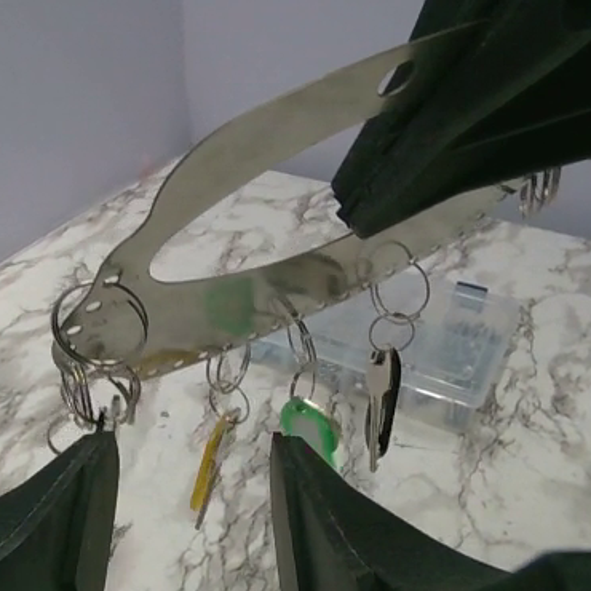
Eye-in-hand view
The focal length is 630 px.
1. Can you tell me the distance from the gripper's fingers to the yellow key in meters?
0.276 m
